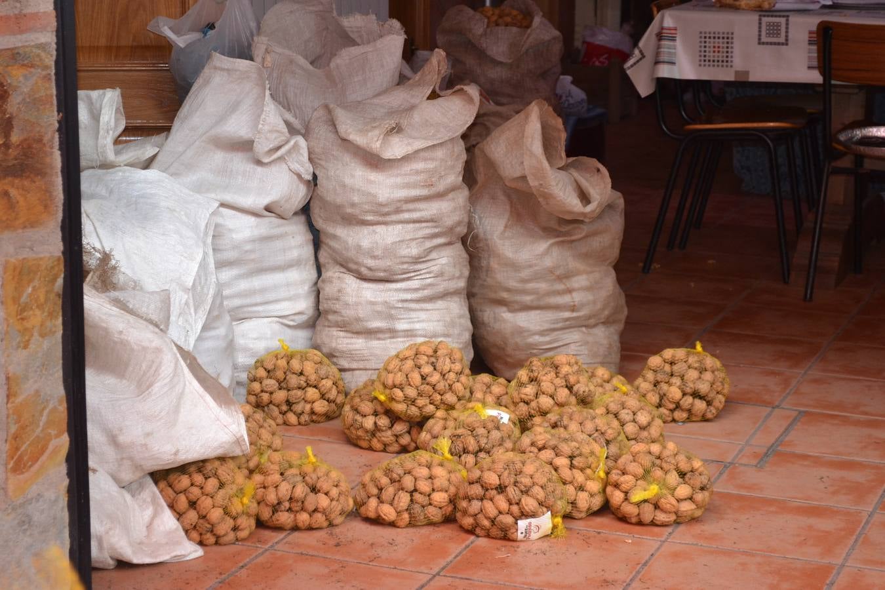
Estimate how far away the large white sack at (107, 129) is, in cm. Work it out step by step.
Opposite edges: (78, 134), (166, 134)
Actual span ≈ 19.9 cm
Span in the image = 166 − 78 = 88 px
Focal length ≈ 1200 px
Depth = focal length × actual span ÷ span in the image = 1200 × 19.9 ÷ 88 = 271.4 cm
